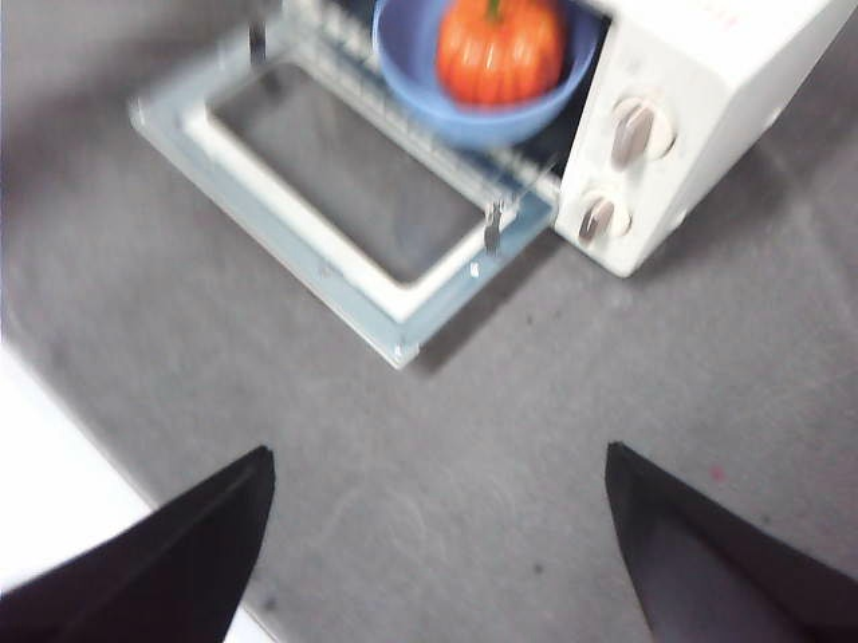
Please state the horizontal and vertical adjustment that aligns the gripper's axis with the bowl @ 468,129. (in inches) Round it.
right: 1in / up: 2in
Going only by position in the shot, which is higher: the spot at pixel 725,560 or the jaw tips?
the jaw tips
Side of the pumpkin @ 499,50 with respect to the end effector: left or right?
right
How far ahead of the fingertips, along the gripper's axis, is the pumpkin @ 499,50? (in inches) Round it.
~11in
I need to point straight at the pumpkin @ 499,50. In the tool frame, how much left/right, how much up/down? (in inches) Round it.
right: 1in / up: 4in
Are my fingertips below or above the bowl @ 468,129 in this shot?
below
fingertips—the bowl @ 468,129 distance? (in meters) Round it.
~0.28m
